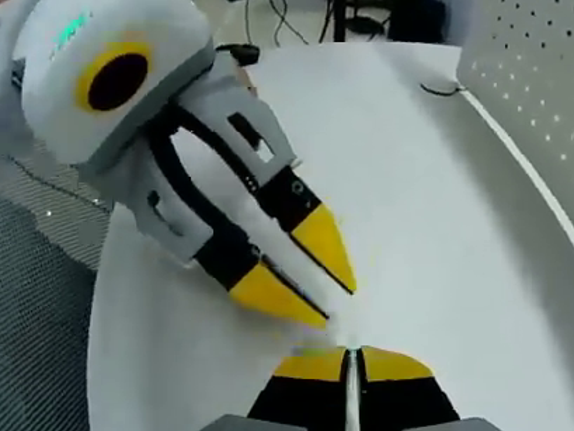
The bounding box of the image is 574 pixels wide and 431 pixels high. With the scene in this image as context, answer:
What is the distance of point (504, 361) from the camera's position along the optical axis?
134mm

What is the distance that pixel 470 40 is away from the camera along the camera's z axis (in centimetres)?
27.1

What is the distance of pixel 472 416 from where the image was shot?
119 millimetres

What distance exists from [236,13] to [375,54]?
4212mm

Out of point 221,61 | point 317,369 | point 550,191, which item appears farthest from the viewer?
point 550,191

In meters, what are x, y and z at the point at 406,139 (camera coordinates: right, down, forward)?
(0.118, -0.077, 0.273)

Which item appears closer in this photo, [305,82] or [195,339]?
[195,339]

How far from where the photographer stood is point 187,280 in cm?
20.9

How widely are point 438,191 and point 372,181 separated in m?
0.06

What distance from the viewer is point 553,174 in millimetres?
187

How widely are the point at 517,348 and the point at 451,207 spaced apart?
126 mm

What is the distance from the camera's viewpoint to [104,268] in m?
0.23

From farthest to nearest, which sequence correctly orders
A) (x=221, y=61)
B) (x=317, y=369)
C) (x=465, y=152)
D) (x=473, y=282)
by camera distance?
1. (x=465, y=152)
2. (x=473, y=282)
3. (x=221, y=61)
4. (x=317, y=369)

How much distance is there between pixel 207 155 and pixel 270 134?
18.7 centimetres

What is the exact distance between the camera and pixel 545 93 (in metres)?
0.17

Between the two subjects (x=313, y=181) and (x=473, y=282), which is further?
(x=313, y=181)

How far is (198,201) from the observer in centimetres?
13.2

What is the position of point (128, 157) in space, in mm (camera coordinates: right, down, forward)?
(-72, -24, 117)

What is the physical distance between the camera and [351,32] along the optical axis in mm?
2619

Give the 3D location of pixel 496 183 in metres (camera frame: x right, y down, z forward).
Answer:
(0.191, -0.030, 0.224)

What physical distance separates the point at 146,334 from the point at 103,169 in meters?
0.13

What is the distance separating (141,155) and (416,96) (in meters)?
0.33

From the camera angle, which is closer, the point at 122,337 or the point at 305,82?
the point at 122,337
